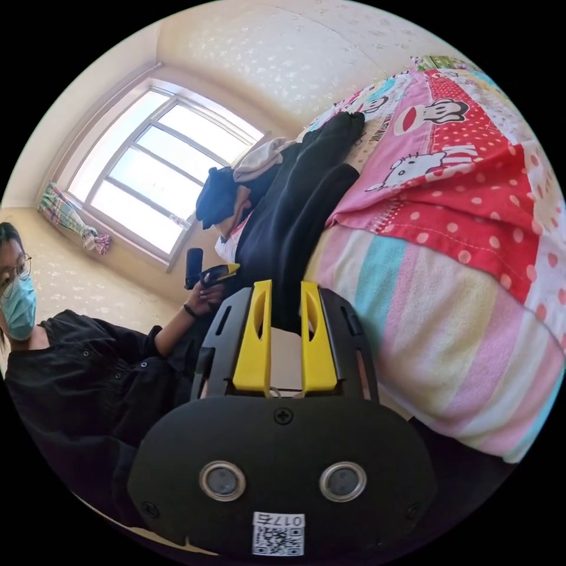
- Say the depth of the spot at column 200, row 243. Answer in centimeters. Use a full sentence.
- The distance between the lens and the spot at column 200, row 243 is 138.4 cm.
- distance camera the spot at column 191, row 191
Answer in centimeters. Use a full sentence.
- The spot at column 191, row 191 sits 131.5 cm from the camera.
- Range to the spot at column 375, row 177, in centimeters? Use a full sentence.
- The depth of the spot at column 375, row 177 is 12.5 cm.
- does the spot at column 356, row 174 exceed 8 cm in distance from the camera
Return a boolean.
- true
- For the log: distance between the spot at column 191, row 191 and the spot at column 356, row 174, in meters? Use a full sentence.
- The estimated distance from the spot at column 356, row 174 to the spot at column 191, row 191 is 1.697 m.
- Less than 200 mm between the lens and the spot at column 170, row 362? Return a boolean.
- false
